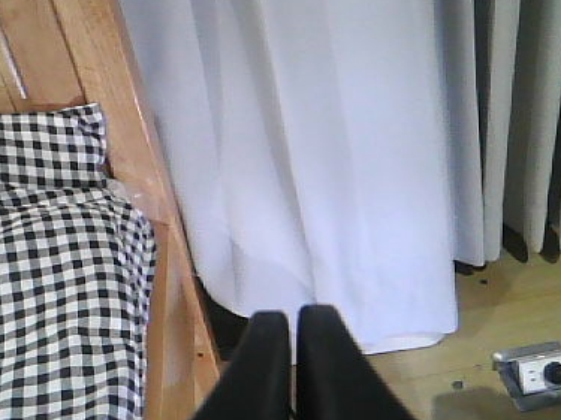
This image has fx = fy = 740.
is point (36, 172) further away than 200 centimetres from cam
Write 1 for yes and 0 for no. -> 0
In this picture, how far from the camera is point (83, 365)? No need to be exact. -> Around 69 centimetres.
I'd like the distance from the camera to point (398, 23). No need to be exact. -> Around 99 centimetres.
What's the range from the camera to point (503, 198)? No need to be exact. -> Around 141 centimetres.
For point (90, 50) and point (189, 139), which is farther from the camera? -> Point (189, 139).
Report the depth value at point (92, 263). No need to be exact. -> Around 77 centimetres.
